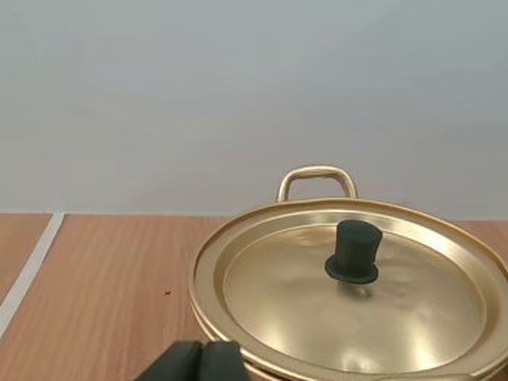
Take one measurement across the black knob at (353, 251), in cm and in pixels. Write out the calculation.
Actual span ≈ 3.1 cm
Opposite edges: (350, 281), (357, 220)
Span in pixels = √((357 − 350)² + (281 − 220)²) = 61 px
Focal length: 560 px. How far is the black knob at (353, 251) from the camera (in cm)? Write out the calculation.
Distance = focal length × actual span ÷ span in pixels = 560 × 3.1 ÷ 61 = 28.5 cm
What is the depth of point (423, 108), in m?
0.457
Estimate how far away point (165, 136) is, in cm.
46.0
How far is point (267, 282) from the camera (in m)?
0.285
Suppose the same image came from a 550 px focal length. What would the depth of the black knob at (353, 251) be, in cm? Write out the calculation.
Distance = focal length × actual span ÷ span in pixels = 550 × 3.1 ÷ 61 = 28.0 cm
